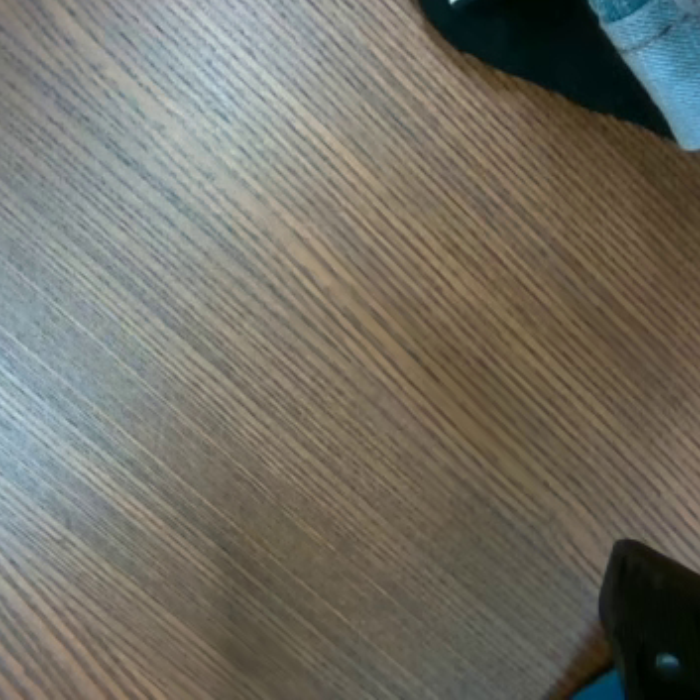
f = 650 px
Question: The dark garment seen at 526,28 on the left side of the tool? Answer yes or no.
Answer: No.

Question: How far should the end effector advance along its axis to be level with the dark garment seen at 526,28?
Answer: 100 mm.

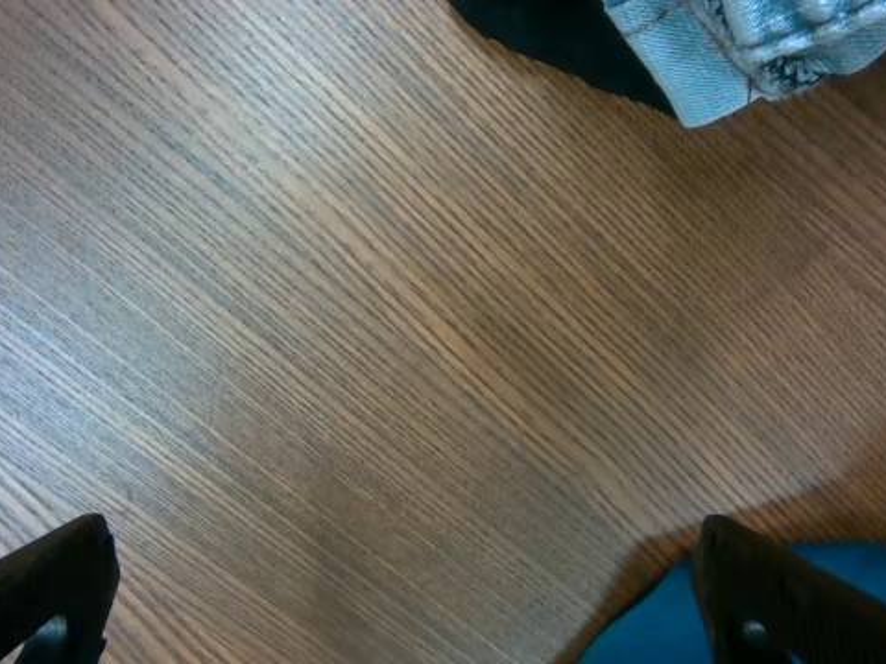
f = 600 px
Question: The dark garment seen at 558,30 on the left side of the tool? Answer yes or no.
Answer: No.

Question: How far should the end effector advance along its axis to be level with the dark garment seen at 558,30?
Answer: 102 mm.

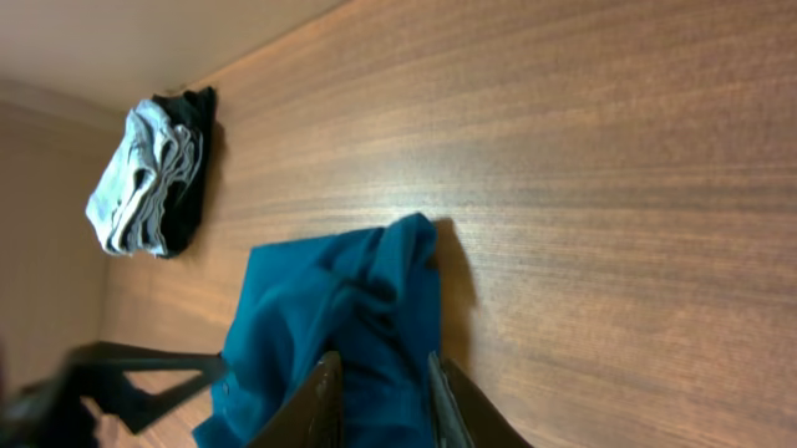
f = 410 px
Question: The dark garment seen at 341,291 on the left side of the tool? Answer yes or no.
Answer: Yes.

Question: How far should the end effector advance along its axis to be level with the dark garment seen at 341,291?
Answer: 159 mm.

